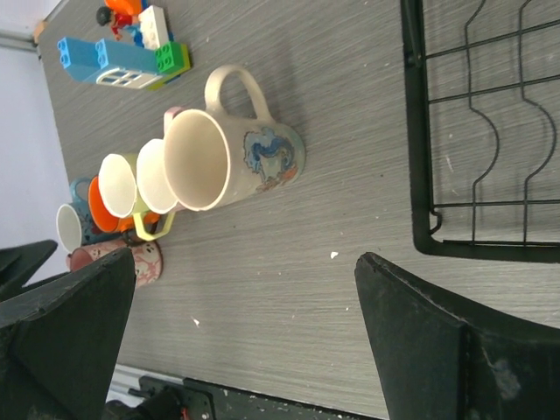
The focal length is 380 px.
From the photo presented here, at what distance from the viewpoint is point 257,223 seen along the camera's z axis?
0.49 meters

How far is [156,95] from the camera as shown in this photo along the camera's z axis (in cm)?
56.6

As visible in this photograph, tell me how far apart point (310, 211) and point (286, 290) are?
0.11 m

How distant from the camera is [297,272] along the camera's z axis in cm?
46.6

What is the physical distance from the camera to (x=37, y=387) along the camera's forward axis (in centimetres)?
7.7

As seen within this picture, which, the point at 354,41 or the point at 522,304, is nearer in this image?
the point at 522,304

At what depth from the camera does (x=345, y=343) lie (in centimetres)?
44.2

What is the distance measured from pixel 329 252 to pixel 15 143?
28.64 inches

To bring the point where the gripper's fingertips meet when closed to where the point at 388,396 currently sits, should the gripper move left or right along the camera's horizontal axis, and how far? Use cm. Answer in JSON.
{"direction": "right", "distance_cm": 4.7}

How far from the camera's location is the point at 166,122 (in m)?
0.41

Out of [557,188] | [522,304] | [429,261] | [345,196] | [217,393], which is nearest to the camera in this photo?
[557,188]

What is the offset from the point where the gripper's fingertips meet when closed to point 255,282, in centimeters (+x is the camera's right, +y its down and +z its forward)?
(-1.9, 7.7, 35.8)

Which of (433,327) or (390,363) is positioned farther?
(390,363)

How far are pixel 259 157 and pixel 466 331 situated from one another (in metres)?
0.29

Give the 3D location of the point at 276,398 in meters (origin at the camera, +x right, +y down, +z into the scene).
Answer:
(-0.006, 0.260, 0.517)

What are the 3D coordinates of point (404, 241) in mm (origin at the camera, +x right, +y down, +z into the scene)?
(123, 31, 386)

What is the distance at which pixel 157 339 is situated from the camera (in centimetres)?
66.4

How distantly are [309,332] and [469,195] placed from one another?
9.58 inches

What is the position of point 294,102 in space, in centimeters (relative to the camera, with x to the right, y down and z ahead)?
(1.6, -12.2, 43.4)

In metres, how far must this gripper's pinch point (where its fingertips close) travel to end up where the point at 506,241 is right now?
0.27

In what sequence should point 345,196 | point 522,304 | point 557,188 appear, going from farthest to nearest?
point 345,196 > point 522,304 > point 557,188

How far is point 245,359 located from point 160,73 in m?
0.42

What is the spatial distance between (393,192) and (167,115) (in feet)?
0.83

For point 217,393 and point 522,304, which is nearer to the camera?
point 522,304

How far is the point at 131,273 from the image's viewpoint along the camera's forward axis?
14.1 cm

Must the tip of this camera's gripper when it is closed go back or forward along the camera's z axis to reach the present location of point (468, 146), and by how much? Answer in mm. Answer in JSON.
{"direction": "forward", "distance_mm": 193}

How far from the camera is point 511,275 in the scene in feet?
1.11
